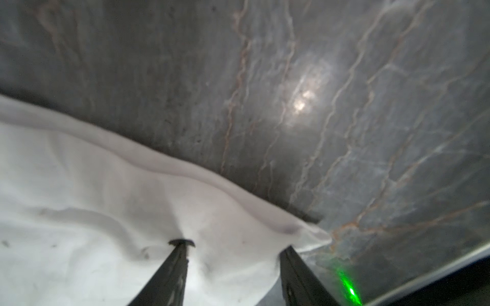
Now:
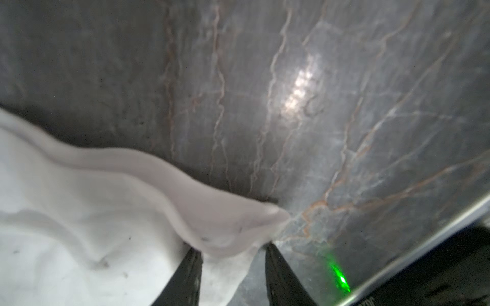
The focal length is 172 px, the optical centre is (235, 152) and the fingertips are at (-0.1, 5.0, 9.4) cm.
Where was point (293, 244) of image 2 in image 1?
[317, 259]
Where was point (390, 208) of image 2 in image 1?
[417, 234]
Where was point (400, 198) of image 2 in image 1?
[429, 226]
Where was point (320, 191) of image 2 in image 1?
[354, 213]
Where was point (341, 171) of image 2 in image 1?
[378, 197]
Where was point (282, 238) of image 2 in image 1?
[309, 252]
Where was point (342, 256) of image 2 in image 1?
[362, 273]
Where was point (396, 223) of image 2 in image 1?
[420, 248]
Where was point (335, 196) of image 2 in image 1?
[367, 219]
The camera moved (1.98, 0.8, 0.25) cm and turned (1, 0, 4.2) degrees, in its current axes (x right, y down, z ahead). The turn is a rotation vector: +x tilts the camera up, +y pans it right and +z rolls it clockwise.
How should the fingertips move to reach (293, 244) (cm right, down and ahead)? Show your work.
Same point in image 1: (317, 259)
Lens distortion: small
Corrected for the turn = (317, 259) rotated by (-1, 0, -4.2) degrees = (326, 257)
Shift in x = 326 - 293 = 33 px
Pixels from centre = 326 - 235 = 91 px
Depth = (focal length * move right - pixels from centre * move ahead) / shift = (172 * 1.98 - 91 * 0.25) / 33 = (340.56 - 22.75) / 33 = 317.81 / 33 = 9.6 cm
Right of the camera: about 3.3 cm
Down from the camera: about 4.8 cm
Offset = (right, down, depth) - fingertips = (3.3, 4.8, 9.6) - (-0.1, 5.0, 9.4) = (3.4, -0.2, 0.2) cm
Between the fingers? maybe
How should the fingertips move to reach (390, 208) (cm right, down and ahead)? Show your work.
Same point in image 1: (417, 234)
Lens distortion: small
Corrected for the turn = (417, 234) rotated by (-1, 0, -4.2) degrees = (424, 224)
Shift in x = 424 - 390 = 34 px
Pixels from centre = 424 - 235 = 189 px
Depth = (focal length * move right - pixels from centre * move ahead) / shift = (172 * 1.98 - 189 * 0.25) / 34 = (340.56 - 47.25) / 34 = 293.31 / 34 = 8.6 cm
Right of the camera: about 7.9 cm
Down from the camera: about 2.6 cm
Offset = (right, down, depth) - fingertips = (7.9, 2.6, 8.6) - (-0.1, 5.0, 9.4) = (8.0, -2.4, -0.8) cm
Between the fingers? no
